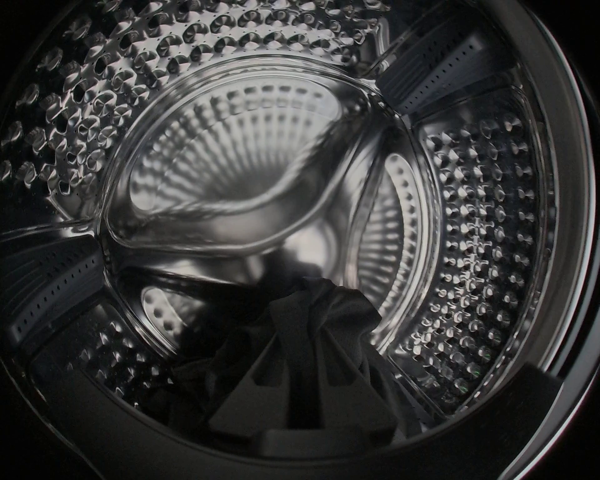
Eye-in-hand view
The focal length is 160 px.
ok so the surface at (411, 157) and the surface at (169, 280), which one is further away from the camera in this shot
the surface at (411, 157)

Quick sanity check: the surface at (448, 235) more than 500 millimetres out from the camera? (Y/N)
N

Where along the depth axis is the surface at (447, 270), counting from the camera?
approx. 199 millimetres

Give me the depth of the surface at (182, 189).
approx. 145 millimetres

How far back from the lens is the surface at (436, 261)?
approx. 215 millimetres

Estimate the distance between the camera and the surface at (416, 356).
approx. 197 millimetres

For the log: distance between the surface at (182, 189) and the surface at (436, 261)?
approx. 365 millimetres

